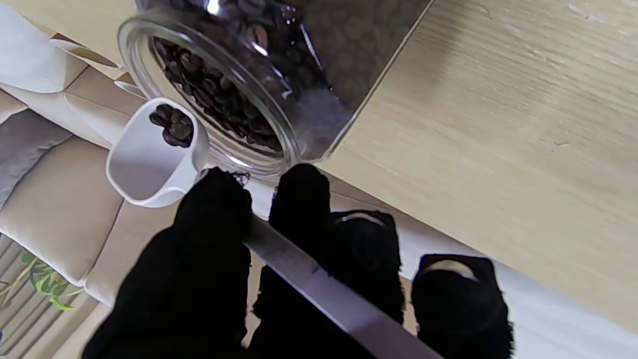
Input: Pixel [208, 25] or pixel [424, 204], farther from camera?
Output: Of pixel [208, 25] and pixel [424, 204], the one farther from the camera is pixel [424, 204].
Input: what depth is pixel [436, 167] at
In cm, please.
Output: Pixel [436, 167] has a depth from the camera of 34.0 centimeters.
Input: For this image, is the camera closer to pixel [16, 184] or not, when compared with pixel [13, 334]? True or false?
Output: False.
Input: Pixel [28, 56] or pixel [304, 110]: which one is nearer the camera?
Output: When pixel [28, 56] and pixel [304, 110] are compared by distance to the camera, the closer is pixel [304, 110].
Input: How far is pixel [28, 56] to pixel [16, 184], in cm?
Output: A straight line from pixel [28, 56] to pixel [16, 184] would be 29.2 centimeters long.
